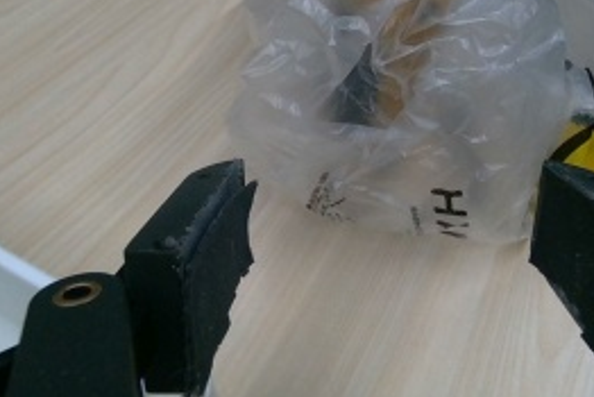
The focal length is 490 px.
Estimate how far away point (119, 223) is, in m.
0.257
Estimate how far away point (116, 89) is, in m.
0.319
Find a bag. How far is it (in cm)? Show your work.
Position in the image: (413, 85)
Edges: (255, 54), (566, 71)
Apparent span = sqrt((566 - 255)^2 + (71 - 54)^2) = 311 px
Actual span ≈ 13.8 cm
Depth = focal length * actual span / apparent span = 490 * 13.8 / 311 = 21.7 cm
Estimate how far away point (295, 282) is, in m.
0.243
